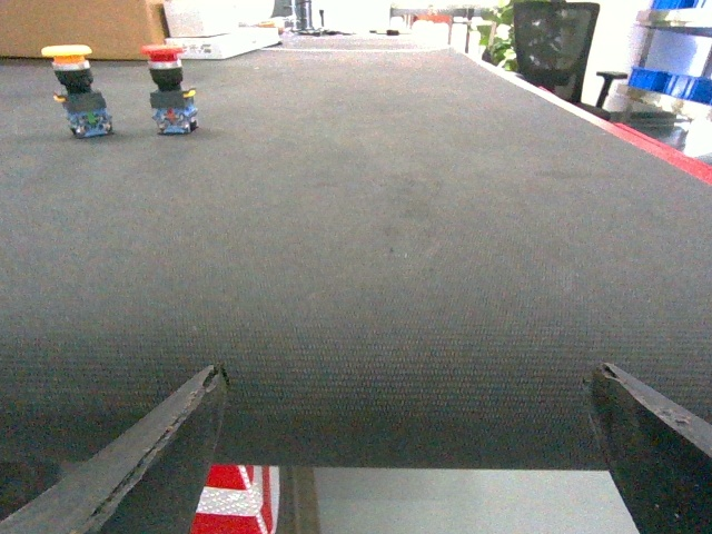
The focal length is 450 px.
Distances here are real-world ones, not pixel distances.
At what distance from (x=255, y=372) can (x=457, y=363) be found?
0.282 ft

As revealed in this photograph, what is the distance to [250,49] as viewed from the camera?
1.26m

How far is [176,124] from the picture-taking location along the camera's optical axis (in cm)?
43.8

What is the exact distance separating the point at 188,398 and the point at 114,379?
0.13m

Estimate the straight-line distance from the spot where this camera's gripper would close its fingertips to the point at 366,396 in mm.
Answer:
90

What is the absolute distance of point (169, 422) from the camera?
0.258 ft

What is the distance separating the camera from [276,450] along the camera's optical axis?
194mm

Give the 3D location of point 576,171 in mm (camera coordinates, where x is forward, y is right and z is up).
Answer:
(359, 172, 85)

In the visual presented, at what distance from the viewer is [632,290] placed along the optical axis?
0.22 metres

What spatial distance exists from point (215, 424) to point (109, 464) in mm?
27

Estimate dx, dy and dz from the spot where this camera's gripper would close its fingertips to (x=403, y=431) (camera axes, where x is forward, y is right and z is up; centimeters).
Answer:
(8.6, 0.8, -4.2)

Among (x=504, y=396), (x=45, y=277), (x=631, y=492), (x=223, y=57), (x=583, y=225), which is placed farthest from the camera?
(x=223, y=57)

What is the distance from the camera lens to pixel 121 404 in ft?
0.62

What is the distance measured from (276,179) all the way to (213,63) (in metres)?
0.82

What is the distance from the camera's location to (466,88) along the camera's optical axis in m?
0.72

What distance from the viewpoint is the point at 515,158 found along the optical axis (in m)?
0.39

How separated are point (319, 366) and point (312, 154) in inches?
9.83

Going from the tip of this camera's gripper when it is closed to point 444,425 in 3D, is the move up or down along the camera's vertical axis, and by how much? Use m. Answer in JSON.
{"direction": "down", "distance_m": 0.039}

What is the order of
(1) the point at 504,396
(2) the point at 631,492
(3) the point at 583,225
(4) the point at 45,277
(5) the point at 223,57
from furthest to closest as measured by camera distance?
(5) the point at 223,57 → (3) the point at 583,225 → (4) the point at 45,277 → (1) the point at 504,396 → (2) the point at 631,492

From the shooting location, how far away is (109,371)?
0.19 meters

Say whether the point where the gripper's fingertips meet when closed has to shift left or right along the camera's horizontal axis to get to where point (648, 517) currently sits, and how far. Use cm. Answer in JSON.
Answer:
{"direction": "right", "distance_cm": 4.4}

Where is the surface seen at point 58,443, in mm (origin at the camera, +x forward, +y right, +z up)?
(193, -132, -72)

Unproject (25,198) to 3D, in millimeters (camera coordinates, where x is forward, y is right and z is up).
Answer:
(301, -229, 53)

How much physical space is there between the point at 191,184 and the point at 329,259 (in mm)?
154

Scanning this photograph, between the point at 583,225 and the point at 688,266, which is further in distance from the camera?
the point at 583,225

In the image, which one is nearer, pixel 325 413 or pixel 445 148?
pixel 325 413

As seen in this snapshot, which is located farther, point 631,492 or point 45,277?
point 45,277
